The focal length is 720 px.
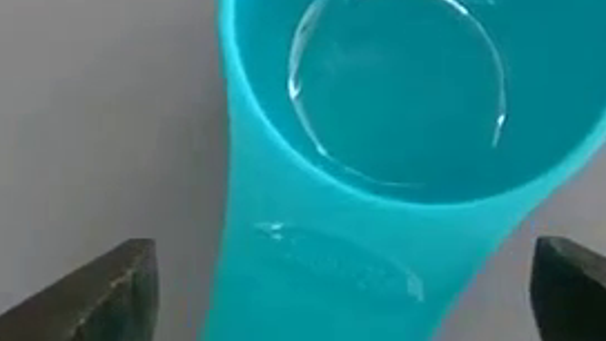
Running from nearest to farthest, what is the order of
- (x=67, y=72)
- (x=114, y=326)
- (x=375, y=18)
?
(x=114, y=326), (x=375, y=18), (x=67, y=72)

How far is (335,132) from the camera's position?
15.0 centimetres

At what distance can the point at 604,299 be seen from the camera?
8.6 centimetres

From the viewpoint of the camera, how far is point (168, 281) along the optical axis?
6.46 inches

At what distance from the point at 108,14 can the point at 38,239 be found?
56 mm

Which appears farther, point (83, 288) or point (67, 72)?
point (67, 72)

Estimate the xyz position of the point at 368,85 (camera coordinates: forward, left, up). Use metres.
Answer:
(0.152, -0.013, 0.017)

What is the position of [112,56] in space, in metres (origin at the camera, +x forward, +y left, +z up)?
(0.174, 0.046, 0.027)

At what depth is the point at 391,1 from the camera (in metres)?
0.150

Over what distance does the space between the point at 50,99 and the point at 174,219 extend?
0.138 feet

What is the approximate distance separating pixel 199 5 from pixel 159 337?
0.079 meters

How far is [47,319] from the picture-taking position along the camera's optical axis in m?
0.080

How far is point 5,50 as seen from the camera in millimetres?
175

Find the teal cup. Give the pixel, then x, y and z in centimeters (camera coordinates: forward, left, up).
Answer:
[444,23], at (15.0, -2.9, 3.0)

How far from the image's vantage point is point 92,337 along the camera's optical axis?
8.1 centimetres

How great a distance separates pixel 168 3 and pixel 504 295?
10.4 centimetres

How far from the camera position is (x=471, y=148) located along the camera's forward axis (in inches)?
5.83
